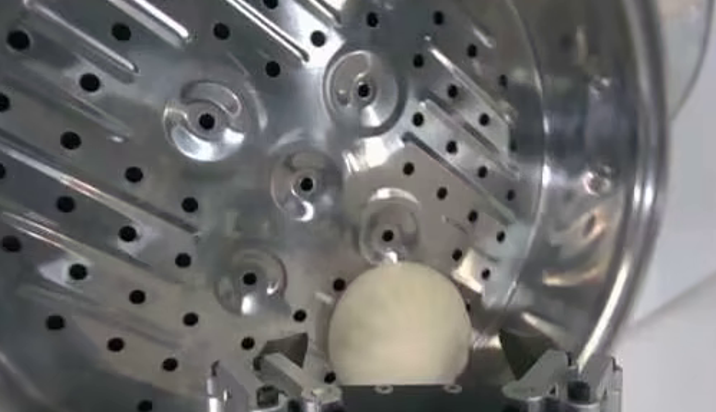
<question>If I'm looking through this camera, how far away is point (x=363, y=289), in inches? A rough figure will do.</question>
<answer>9</answer>
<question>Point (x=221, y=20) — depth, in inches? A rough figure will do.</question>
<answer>8</answer>
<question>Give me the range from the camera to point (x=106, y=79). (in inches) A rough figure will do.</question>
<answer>8</answer>
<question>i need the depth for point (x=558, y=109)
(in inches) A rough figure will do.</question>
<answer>10</answer>
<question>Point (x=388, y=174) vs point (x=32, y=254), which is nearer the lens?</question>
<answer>point (x=32, y=254)</answer>
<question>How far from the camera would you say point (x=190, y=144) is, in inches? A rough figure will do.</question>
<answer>8</answer>
